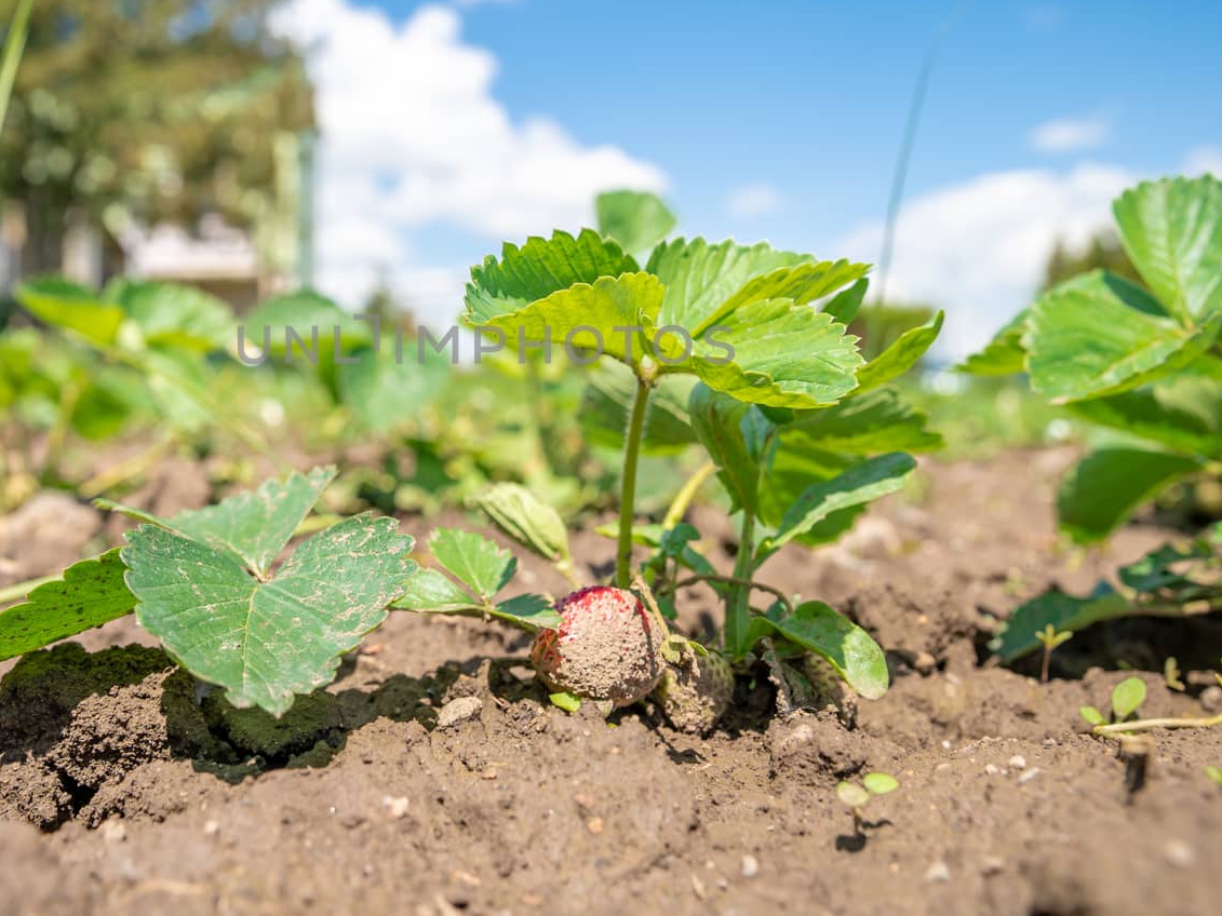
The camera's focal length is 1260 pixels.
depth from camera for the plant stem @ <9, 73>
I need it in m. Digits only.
0.360

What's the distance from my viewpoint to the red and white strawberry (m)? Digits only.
0.256

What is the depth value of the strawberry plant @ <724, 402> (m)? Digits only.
0.260

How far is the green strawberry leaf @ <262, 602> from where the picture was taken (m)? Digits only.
0.245

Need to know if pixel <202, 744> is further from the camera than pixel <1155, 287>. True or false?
False

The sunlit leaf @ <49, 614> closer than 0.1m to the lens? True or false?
False

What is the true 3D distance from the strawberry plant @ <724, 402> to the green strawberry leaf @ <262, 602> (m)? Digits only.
0.101

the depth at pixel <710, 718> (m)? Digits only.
0.263

